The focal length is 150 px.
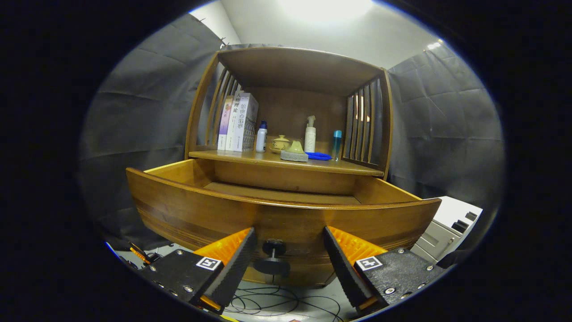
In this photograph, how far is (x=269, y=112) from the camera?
64.4cm

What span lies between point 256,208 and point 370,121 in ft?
1.540

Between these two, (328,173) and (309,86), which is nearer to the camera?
(328,173)

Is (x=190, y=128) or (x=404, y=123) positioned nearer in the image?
(x=190, y=128)

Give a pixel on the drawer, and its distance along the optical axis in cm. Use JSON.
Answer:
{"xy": [281, 210], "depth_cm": 13.5}

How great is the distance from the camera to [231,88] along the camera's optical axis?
48.1 cm

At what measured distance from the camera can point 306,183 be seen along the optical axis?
45.4cm

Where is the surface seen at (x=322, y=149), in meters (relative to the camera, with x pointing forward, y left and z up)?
(0.680, -0.157, 0.094)

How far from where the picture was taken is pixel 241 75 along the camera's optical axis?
0.478m

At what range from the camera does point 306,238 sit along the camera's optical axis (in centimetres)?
13.8

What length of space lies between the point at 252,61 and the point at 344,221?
55.9cm

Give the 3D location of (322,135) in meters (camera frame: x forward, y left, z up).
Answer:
(0.669, -0.154, 0.172)

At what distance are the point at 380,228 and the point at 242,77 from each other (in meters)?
0.712

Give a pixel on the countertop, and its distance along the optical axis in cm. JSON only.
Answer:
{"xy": [286, 162], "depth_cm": 34.2}

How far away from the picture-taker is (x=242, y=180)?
45.4cm

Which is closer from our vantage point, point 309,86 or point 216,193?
point 216,193

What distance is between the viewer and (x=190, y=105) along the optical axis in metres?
0.789

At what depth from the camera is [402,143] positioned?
90.5cm

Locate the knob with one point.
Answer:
(273, 258)

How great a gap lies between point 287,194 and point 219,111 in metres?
0.404
